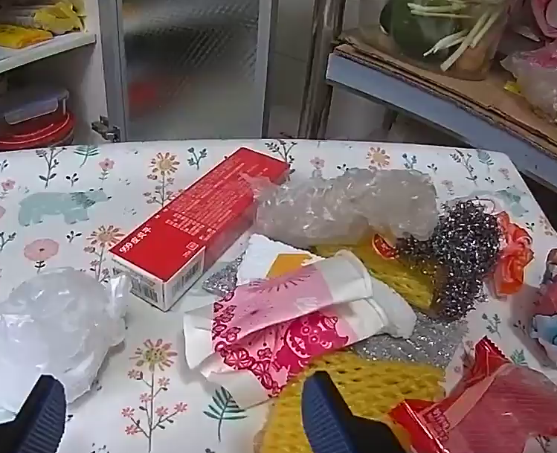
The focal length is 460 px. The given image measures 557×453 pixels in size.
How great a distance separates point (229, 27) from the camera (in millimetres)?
629

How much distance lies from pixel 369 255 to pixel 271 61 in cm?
44.4

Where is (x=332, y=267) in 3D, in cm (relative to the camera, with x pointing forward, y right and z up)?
(19.8, 2.4, -1.7)

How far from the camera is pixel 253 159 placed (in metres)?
0.311

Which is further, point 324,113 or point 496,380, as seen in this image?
point 324,113

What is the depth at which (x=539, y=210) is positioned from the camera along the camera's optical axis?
36.2cm

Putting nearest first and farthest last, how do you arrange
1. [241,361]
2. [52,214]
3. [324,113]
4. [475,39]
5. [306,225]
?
1. [241,361]
2. [306,225]
3. [52,214]
4. [475,39]
5. [324,113]

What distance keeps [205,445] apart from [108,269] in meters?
0.119

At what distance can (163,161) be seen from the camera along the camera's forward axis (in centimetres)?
33.0

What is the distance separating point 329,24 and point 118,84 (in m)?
0.485

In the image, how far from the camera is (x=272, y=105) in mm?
668

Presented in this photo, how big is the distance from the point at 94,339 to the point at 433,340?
0.552ft

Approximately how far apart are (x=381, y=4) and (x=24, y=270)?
48.7 centimetres

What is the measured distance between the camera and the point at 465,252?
232mm

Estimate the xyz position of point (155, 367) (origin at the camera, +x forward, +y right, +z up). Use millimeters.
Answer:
(203, -57, -67)

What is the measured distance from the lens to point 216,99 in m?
0.716

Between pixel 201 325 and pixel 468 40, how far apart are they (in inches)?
18.68

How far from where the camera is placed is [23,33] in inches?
29.43

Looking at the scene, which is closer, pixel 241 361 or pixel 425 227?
pixel 241 361

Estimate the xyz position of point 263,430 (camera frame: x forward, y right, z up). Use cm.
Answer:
(18.8, -0.4, -8.9)

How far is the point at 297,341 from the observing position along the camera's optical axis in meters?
0.195

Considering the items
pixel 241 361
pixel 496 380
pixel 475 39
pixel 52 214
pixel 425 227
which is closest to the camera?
pixel 496 380

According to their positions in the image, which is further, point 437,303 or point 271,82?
point 271,82
